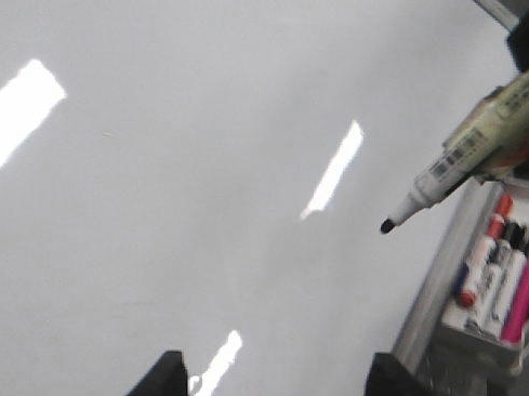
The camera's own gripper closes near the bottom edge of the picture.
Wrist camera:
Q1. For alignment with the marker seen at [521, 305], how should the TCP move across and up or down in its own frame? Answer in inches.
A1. 9.2 inches right and 6.4 inches down

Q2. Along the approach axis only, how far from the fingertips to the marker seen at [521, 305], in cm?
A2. 34.6 centimeters

